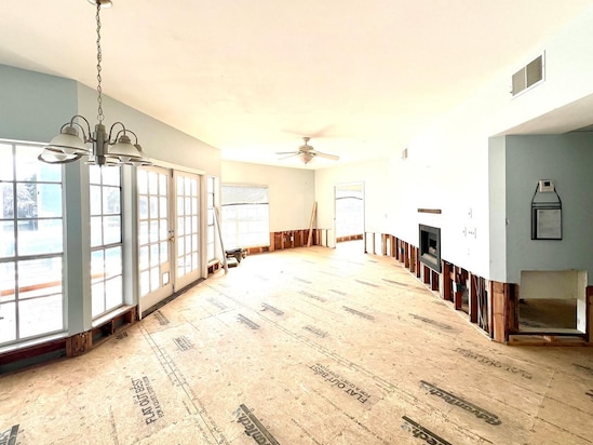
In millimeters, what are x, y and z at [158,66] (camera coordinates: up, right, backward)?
(1383, -1208, -2414)

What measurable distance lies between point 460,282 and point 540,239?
1171 millimetres

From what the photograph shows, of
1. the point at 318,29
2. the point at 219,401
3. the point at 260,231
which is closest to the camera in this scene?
the point at 318,29

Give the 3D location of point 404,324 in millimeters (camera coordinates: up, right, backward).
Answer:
(-1246, 1342, -3347)

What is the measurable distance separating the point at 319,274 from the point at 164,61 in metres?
4.54

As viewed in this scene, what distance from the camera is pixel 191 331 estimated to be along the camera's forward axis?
3.38 metres

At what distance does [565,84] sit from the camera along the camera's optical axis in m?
1.79

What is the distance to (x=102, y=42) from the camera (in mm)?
2076

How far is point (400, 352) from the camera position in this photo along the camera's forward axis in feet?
8.97

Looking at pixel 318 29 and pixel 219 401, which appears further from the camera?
pixel 219 401

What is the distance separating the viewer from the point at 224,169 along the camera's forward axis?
293 inches

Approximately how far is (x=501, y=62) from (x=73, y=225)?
4.27m

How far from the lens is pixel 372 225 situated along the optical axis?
7825 millimetres

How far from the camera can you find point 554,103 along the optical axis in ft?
6.24

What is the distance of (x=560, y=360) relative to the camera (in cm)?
252

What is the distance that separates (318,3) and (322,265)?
5.64 metres

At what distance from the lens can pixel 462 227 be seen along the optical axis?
3.32 meters

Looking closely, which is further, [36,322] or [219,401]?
[36,322]

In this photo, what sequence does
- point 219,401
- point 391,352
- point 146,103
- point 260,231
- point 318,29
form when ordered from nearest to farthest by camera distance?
point 318,29
point 219,401
point 391,352
point 146,103
point 260,231

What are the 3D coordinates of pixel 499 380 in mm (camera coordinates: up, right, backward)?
(-1319, 1709, -2252)

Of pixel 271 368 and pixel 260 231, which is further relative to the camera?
pixel 260 231

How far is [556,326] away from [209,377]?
13.3 ft

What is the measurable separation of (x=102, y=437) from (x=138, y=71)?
2.85 m
